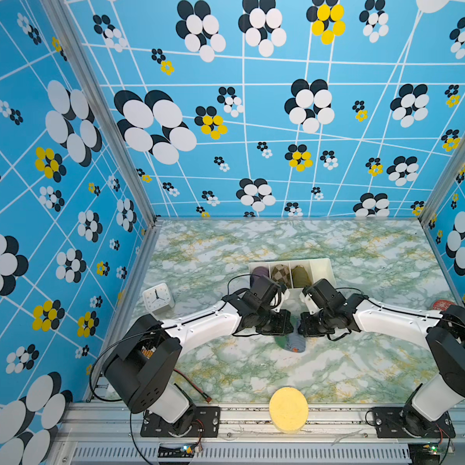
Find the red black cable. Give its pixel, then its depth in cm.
(207, 397), 78.9 cm
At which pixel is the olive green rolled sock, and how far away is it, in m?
(300, 278), 0.973 m
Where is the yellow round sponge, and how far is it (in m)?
(289, 407), 0.746 m
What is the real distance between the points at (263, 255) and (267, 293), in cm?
40.5
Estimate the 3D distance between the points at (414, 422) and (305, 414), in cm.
25.5
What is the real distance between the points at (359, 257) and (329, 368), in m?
0.440
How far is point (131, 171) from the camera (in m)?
1.050
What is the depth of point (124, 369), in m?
0.454
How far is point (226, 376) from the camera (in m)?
0.827
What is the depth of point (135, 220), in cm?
114.7
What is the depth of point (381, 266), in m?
1.070
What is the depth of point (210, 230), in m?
1.186
